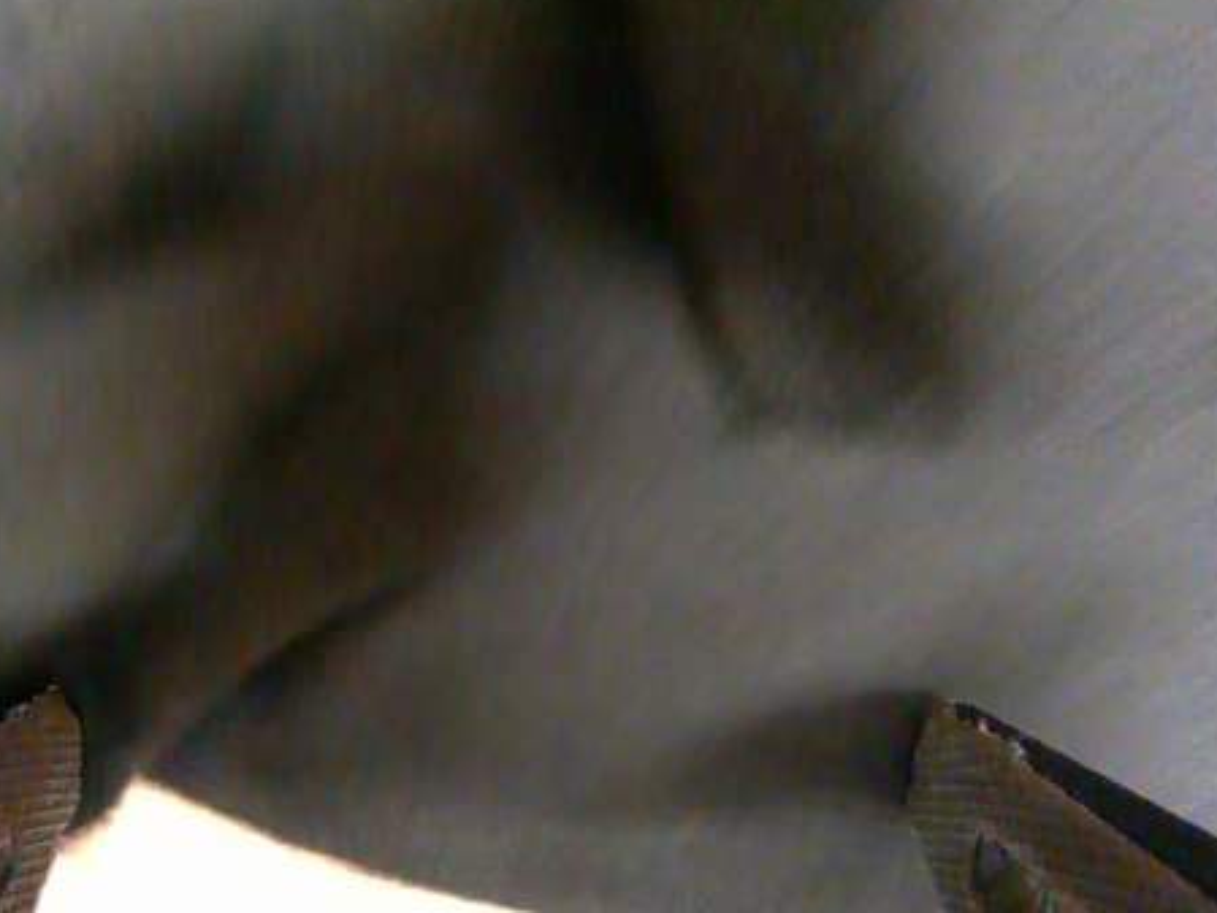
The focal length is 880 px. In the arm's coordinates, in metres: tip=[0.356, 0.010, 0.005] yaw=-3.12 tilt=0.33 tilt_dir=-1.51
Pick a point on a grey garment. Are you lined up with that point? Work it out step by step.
Grey garment: pixel (635, 722)
Going straight down, the gripper lands at: (494, 703)
Error right in the picture ~ 0.016 m
Error up in the picture ~ -0.002 m
Picture right, in the arm's axes = (cos(yaw), sin(yaw)) = (cos(-3.12), sin(-3.12)) = (-1.000, -0.022)
Picture up, in the arm's axes = (-sin(yaw), cos(yaw)) = (0.022, -1.000)
Move = error right * picture right + error up * picture up = 0.016 * (-1.000, -0.022) + (-0.002) * (0.022, -1.000) = (-0.016, 0.002) m
New position = tip + move = (0.356, 0.010) + (-0.016, 0.002) = (0.340, 0.012) m
Length of the move = sqrt((-0.016)**2 + 0.002**2) = 0.016 m
Lined up (within 0.02 m)? 0.016 < 0.02, so yes
